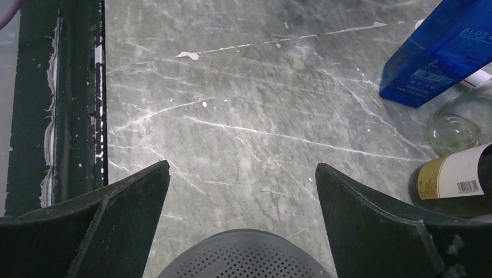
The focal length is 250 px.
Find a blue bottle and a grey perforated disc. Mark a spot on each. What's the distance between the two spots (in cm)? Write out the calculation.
Blue bottle: pixel (445, 51), depth ≈ 24.8 cm
Grey perforated disc: pixel (241, 253), depth ≈ 23.0 cm
Gap in the image plane ≈ 27.8 cm
Depth gap = 24.8 - 23.0 = 1.8 cm
Total distance = √(gap in the image plane² + depth gap²) = √(27.8² + 1.8²) = 27.9 cm
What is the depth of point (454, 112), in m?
0.347
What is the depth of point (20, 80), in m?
0.348
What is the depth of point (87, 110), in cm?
34.0
